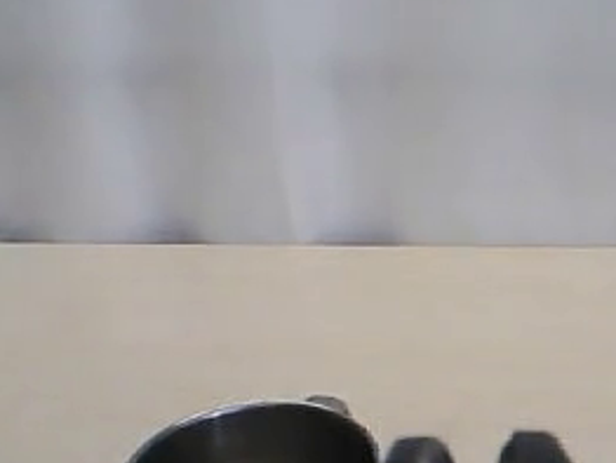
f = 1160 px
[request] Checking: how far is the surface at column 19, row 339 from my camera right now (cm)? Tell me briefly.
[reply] Estimated at 67.3 cm.
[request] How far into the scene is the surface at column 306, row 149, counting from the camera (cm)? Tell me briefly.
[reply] About 75.1 cm.
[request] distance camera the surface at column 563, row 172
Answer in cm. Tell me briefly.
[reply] Close to 73.4 cm.
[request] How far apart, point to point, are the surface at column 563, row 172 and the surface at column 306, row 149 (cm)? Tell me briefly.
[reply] Roughly 16.6 cm in a straight line.
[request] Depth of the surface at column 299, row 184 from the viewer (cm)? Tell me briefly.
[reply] 76.3 cm or so.
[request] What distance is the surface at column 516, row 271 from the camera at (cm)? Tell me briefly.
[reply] Its depth is about 72.0 cm.
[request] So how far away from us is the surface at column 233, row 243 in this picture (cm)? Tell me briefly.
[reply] 79.0 cm or so.
